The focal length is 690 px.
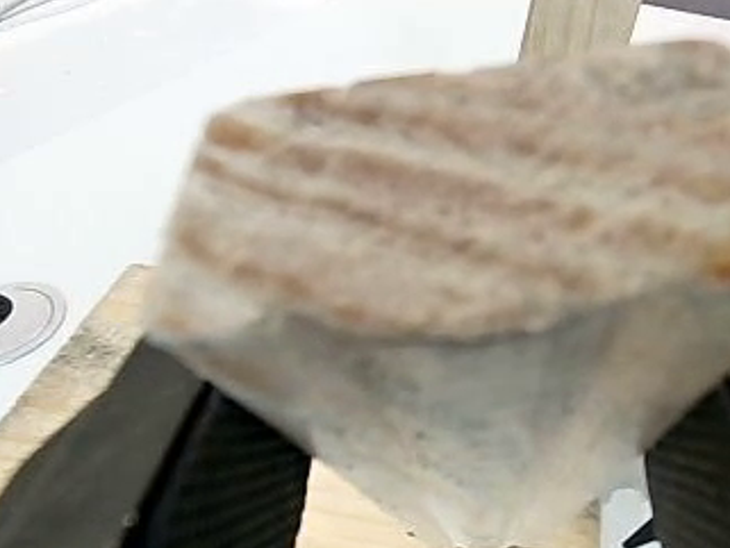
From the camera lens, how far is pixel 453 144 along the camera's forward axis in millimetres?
58

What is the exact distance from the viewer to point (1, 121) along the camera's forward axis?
547mm

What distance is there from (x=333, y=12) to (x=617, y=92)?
0.69 meters

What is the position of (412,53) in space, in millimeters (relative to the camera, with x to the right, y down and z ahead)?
(43, -201, 614)

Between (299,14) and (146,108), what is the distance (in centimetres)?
21.6

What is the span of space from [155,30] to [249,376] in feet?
2.21

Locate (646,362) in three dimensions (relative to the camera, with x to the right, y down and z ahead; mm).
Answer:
(25, 8, 58)

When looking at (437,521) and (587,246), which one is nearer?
(587,246)

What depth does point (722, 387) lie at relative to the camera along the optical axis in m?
0.06

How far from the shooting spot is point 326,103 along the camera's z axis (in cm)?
6.3

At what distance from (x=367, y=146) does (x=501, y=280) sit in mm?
17

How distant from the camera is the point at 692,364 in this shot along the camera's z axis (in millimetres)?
59

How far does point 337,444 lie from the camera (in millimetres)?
77

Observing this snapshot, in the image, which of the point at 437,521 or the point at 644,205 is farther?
the point at 437,521

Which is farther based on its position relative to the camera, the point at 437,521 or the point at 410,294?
the point at 437,521

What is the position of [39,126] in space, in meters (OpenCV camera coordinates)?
(-0.235, -0.110, 0.539)

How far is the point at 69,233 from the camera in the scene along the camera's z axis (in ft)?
1.45

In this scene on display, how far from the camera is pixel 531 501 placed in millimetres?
87

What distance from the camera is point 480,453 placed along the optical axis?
7.1cm
